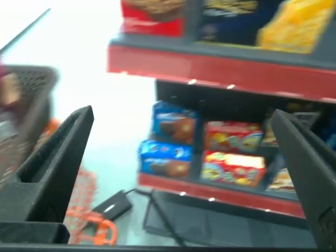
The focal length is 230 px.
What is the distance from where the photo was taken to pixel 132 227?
1024 millimetres

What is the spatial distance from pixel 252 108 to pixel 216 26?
39.8 cm

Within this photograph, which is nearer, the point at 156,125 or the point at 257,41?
the point at 257,41

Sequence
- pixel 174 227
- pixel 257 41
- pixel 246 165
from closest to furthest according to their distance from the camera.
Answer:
pixel 257 41, pixel 246 165, pixel 174 227

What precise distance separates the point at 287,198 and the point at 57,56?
188.8cm

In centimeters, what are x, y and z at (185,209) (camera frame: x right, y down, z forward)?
(7.6, 36.6, 101.8)

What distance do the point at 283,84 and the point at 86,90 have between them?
1490 mm

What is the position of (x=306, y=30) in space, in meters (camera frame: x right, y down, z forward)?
(0.179, -0.124, 0.308)

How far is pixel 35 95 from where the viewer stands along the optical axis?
41.1 cm

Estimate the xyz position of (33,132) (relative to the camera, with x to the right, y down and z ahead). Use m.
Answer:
(-0.209, 0.009, 0.357)

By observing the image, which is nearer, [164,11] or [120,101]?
[164,11]

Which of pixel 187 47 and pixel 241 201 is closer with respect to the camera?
pixel 187 47

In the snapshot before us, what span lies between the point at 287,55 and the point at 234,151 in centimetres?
42.2

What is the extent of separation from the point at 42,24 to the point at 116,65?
226.7 centimetres

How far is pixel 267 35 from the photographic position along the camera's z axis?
1.052 feet

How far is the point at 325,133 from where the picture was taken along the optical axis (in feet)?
2.138

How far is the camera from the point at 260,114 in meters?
0.673

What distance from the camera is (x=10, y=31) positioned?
6.168 ft

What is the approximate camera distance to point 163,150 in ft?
2.022

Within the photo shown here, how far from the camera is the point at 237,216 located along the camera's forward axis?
39.51 inches

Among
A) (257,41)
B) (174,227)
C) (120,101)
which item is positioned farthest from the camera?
(120,101)

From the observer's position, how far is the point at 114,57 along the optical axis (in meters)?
0.356

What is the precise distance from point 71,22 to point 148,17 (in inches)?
85.36
